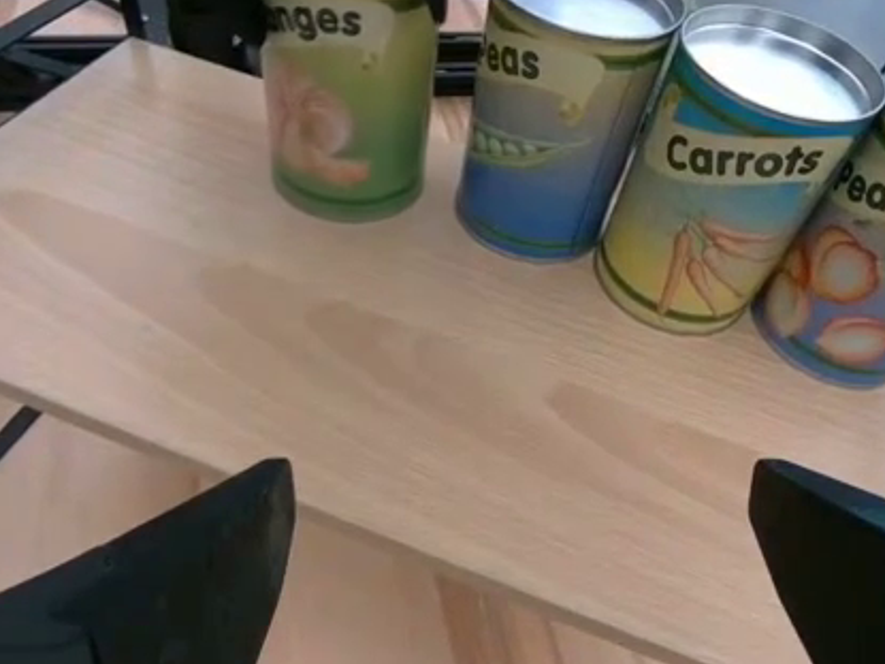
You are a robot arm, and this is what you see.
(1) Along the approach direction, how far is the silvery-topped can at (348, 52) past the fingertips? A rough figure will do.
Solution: 16 centimeters.
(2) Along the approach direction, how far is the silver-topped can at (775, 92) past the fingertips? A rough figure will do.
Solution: 13 centimeters.
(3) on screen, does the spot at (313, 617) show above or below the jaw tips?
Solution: Below.
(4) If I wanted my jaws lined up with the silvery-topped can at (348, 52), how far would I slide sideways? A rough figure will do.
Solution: 5 centimeters to the left.
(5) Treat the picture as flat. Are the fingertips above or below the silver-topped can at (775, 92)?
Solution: Below.
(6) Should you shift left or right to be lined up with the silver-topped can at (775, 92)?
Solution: Right.
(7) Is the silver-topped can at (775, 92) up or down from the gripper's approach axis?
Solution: Up.
